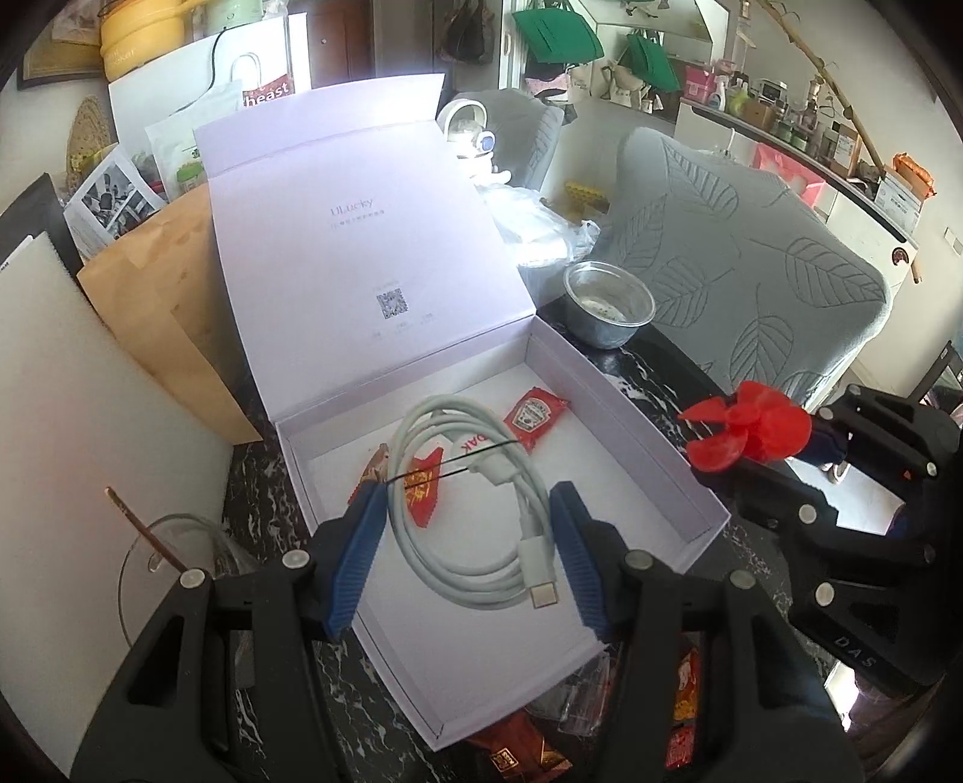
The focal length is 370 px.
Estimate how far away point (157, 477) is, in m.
0.178
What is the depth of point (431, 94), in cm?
26.6
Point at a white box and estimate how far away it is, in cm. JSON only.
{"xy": [336, 376], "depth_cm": 24.3}
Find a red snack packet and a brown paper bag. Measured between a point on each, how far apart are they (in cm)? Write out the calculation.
Red snack packet: pixel (540, 409), depth ≈ 29.9 cm
Brown paper bag: pixel (158, 308), depth ≈ 16.4 cm
Difference across the image ≈ 25.9 cm
Depth difference = 29.9 − 16.4 = 13.5 cm
Distance = √(difference across the image² + depth difference²) = √(25.9² + 13.5²) = 29.2 cm
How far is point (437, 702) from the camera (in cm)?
16.4
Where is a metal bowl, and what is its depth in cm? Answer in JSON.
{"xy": [606, 303], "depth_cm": 39.1}
